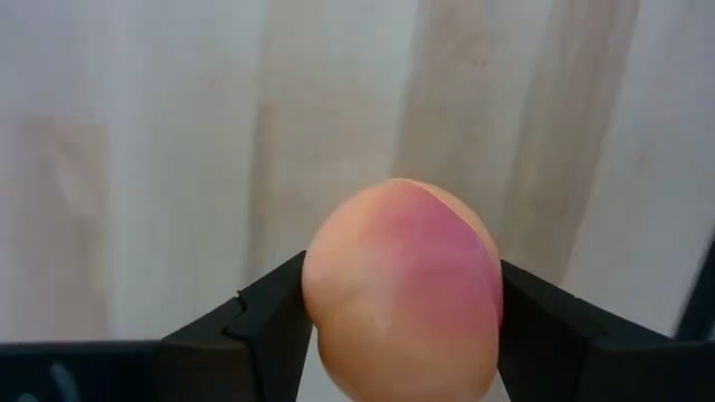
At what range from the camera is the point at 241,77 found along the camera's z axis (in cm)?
13.0

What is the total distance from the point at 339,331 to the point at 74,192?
0.382 ft

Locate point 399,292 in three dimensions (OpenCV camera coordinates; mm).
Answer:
(8, 18, 76)

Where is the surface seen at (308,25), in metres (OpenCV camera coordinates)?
(-0.018, -0.065, 0.130)

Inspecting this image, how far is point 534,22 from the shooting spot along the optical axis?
145 mm

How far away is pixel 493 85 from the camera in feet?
0.485

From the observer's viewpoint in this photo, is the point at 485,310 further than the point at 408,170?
No

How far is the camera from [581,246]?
0.569ft

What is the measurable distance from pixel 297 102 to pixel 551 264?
0.139 metres

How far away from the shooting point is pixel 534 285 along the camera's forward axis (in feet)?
0.265

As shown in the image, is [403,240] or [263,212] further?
[263,212]

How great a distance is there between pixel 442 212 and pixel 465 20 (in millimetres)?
94

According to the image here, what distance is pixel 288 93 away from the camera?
134 millimetres

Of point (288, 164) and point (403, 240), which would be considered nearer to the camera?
point (403, 240)

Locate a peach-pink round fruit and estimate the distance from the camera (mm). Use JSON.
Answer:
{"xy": [403, 292], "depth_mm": 76}

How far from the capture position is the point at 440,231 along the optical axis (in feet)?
0.266

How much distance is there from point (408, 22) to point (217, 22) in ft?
0.226

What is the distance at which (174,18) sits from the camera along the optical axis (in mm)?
121
